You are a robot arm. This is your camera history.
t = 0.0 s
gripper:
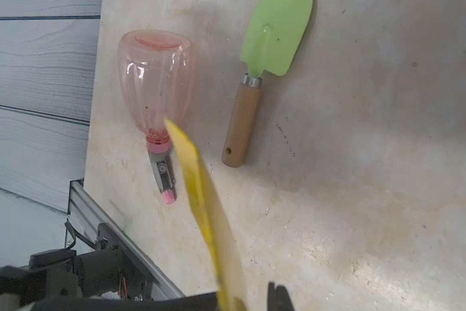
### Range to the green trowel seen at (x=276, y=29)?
Estimated at 0.263m.

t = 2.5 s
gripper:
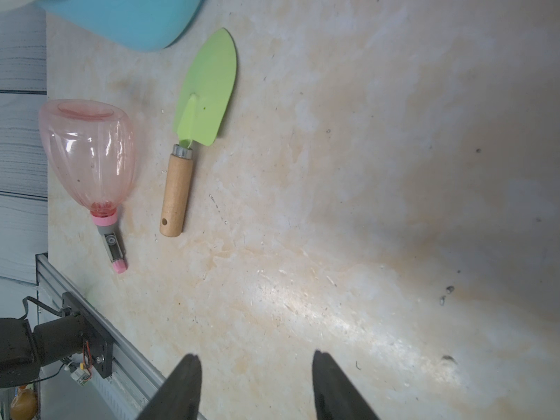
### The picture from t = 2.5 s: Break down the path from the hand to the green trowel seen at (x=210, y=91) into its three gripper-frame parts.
Approximately 0.044m left, 0.092m up and 0.172m forward.

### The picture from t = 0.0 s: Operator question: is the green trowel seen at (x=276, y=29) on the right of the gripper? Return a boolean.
True

